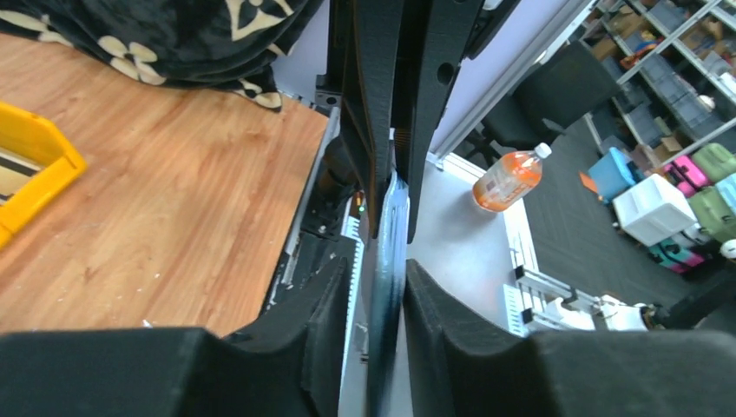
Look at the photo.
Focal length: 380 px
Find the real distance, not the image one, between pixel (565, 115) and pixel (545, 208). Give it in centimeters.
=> 93 centimetres
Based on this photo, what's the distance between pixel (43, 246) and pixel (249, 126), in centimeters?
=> 37 centimetres
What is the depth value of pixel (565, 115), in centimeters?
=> 227 centimetres
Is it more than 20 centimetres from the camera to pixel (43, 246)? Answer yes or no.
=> Yes
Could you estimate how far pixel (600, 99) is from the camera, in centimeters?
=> 218 centimetres
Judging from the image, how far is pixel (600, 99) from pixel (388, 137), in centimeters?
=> 248 centimetres
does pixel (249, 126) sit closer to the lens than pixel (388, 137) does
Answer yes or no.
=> No
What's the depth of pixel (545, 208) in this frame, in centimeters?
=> 299 centimetres
